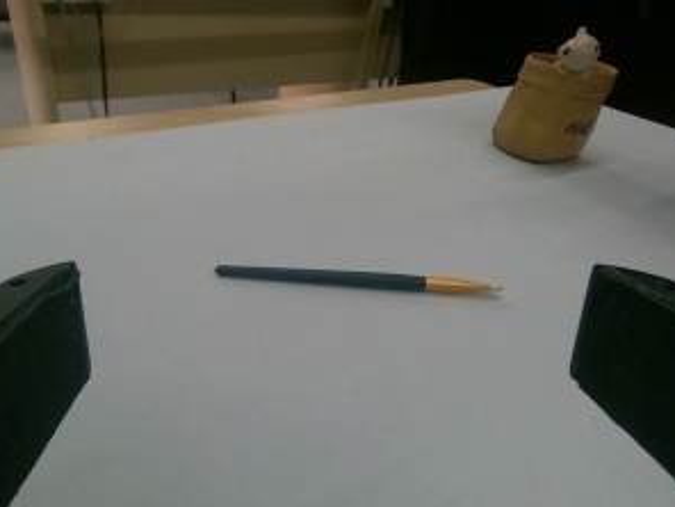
Which has more distance from the camera: the loose pencil or the pot? Format: JSON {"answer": "pot"}
